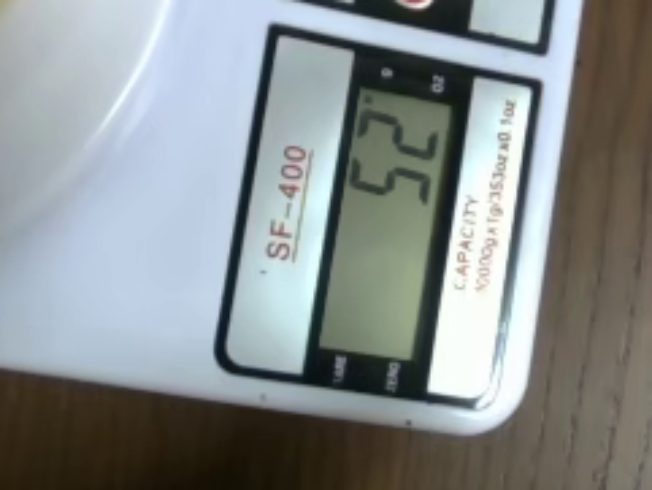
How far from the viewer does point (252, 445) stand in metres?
0.190

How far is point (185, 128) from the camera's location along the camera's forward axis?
172mm

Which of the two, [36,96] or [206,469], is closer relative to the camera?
[36,96]

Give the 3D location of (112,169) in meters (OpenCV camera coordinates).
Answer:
(-0.039, -0.014, 0.169)

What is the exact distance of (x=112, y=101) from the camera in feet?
0.530

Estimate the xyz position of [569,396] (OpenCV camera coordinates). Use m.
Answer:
(0.054, 0.034, 0.189)

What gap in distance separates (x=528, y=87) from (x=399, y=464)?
0.085 metres

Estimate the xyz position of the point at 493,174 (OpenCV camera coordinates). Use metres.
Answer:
(0.034, -0.014, 0.177)

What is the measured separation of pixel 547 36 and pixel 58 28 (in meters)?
0.094

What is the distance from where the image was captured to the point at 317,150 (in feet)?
0.574

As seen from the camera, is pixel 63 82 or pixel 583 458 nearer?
pixel 63 82

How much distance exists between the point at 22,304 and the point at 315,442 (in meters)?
0.066

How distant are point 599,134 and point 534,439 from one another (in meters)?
0.071

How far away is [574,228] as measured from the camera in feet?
0.634

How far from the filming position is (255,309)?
17.1 centimetres

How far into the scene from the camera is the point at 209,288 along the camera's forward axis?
0.558ft

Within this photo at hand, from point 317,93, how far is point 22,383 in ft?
0.290

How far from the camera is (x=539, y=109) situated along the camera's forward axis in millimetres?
179

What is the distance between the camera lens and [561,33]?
0.182 m
